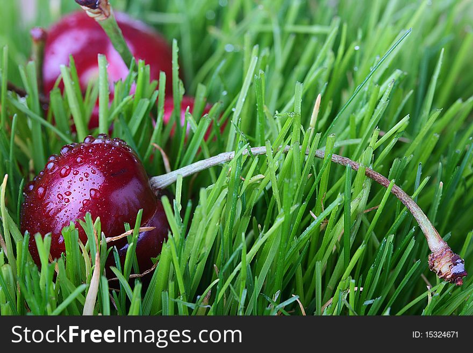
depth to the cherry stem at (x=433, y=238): 4.0 inches
